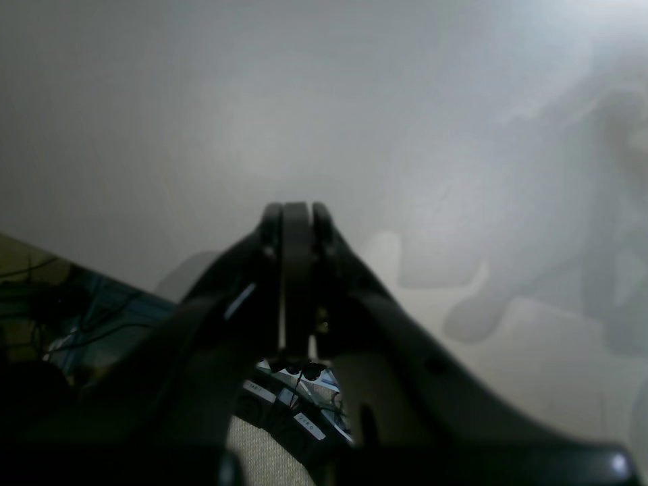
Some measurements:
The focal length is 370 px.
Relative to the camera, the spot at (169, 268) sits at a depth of 162mm.
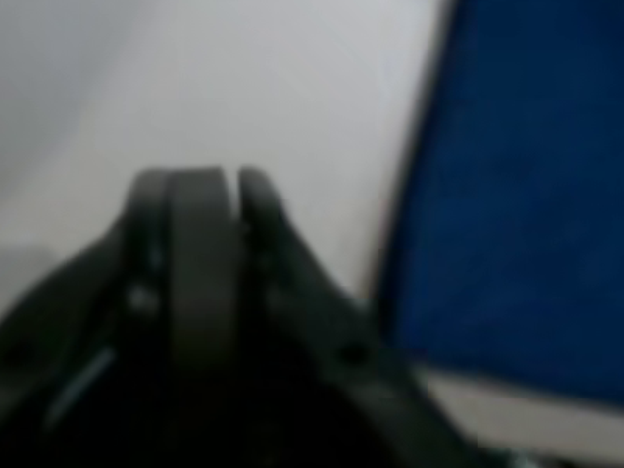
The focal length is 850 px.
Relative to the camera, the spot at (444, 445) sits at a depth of 75mm.
